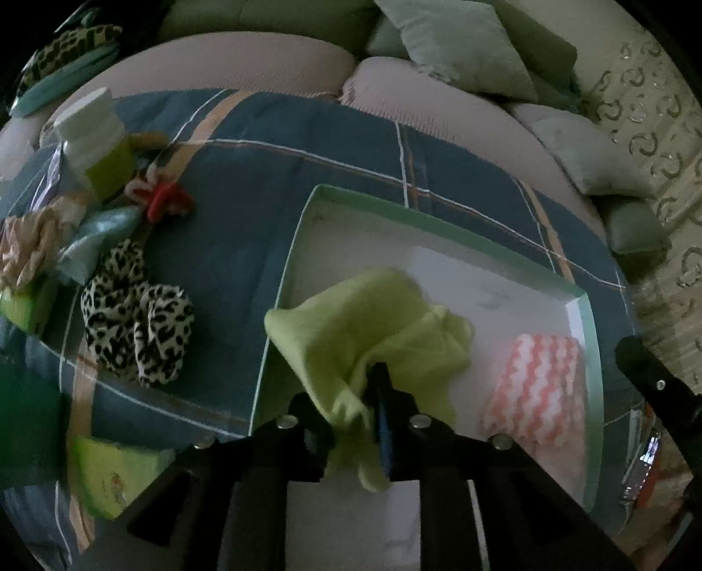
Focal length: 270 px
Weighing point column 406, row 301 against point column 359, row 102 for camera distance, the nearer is point column 406, row 301.
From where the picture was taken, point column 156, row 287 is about 11.3 cm away.
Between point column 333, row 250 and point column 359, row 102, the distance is 32.8 cm.
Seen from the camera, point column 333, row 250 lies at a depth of 16.9 cm.
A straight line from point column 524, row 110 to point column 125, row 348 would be 89.6 cm long.
